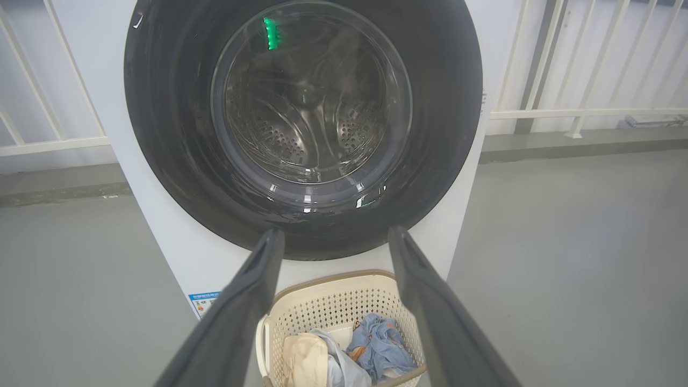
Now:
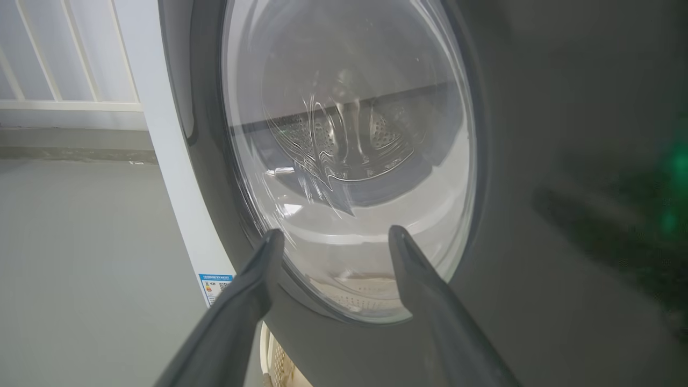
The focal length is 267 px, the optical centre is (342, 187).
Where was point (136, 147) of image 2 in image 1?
[108, 181]
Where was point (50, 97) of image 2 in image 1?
[12, 142]
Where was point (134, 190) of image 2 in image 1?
[111, 224]
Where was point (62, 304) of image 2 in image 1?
[54, 347]
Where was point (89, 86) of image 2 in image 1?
[51, 125]
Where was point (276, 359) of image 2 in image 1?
[274, 364]
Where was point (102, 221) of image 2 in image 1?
[83, 260]
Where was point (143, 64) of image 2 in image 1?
[105, 100]
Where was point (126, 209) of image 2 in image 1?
[106, 244]
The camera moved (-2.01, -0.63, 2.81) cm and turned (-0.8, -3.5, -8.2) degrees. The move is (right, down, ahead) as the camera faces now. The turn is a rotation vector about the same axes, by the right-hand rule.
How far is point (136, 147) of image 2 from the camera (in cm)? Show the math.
In image 1: (108, 181)
Lens distortion: too large to triangulate
Estimated depth ≈ 109.5 cm
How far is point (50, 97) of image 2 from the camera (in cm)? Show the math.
In image 1: (12, 142)
Lens distortion: too large to triangulate
Estimated depth ≈ 105.0 cm
